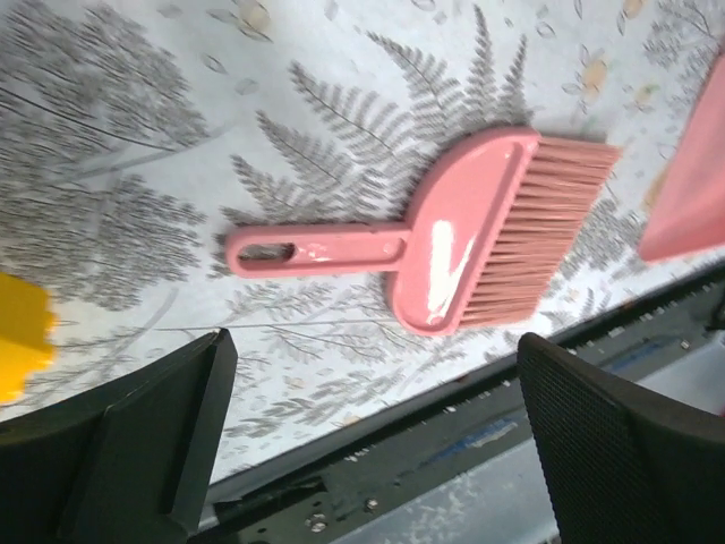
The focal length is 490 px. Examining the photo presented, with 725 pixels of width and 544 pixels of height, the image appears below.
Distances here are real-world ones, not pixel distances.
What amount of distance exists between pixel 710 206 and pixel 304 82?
0.33 meters

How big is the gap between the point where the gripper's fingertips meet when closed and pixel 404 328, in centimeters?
13.0

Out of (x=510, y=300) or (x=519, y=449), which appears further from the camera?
(x=519, y=449)

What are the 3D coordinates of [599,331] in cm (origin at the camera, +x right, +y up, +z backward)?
(19.9, -5.0, -39.8)

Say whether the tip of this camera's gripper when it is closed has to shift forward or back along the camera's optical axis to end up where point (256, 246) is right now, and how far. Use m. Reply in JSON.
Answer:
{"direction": "forward", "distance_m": 0.052}

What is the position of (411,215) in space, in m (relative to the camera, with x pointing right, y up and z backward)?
(0.022, 0.025, -0.220)

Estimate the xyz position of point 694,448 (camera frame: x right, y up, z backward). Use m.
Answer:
(0.044, -0.024, -0.062)

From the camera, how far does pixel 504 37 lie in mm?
189

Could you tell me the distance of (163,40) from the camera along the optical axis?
14.4cm

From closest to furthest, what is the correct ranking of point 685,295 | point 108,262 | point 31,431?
point 31,431, point 108,262, point 685,295

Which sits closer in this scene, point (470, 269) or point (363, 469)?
point (470, 269)

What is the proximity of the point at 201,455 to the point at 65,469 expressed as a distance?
0.176 ft

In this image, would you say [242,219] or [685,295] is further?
[685,295]

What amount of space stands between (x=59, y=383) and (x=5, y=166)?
0.10 metres

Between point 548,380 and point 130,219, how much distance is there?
14.5 cm

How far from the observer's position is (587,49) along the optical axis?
20.9 cm

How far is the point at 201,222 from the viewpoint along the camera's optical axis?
0.606ft

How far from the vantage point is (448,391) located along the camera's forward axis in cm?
34.9

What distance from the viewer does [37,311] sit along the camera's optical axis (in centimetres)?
16.5

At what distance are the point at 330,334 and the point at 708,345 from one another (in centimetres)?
48.8

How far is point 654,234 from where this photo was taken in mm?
333

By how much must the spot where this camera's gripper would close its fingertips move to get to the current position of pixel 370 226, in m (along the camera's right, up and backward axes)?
(0.000, 0.040, -0.066)

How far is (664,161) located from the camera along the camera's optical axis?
284 millimetres

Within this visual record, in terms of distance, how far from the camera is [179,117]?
0.521 ft

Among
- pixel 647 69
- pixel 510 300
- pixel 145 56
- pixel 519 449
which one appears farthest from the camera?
pixel 519 449

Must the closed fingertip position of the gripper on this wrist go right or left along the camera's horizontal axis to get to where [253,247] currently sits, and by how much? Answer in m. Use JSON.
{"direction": "left", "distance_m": 0.048}

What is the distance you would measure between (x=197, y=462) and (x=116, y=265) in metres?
0.09
